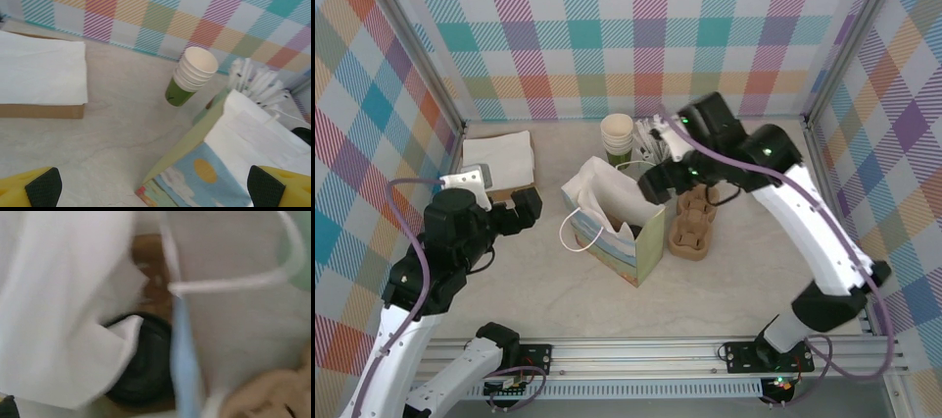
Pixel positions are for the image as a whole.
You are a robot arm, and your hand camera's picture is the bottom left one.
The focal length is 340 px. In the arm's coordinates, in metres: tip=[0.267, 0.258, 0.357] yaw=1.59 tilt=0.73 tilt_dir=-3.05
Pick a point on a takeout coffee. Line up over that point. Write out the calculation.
Takeout coffee: at (143, 363)
Going straight down, the gripper lands at: (187, 397)
Gap right in the image ≈ -0.045 m
Gap up in the image ≈ 0.023 m
Image right, in the arm's axes = (cos(yaw), sin(yaw)) = (cos(1.59), sin(1.59)) = (-0.019, 1.000)
Image up, in the arm's axes = (-sin(yaw), cos(yaw)) = (-1.000, -0.019)
Move = gap right × image right + gap up × image up = -0.045 × (-0.019, 1.000) + 0.023 × (-1.000, -0.019) = (-0.022, -0.045) m
Target = tip + move = (0.267, 0.258) + (-0.022, -0.045) = (0.245, 0.213) m
Length of the move = √((-0.022)² + (-0.045)²) = 0.050 m
Lined up already (within 0.02 m)? 0.050 ≥ 0.02, so no
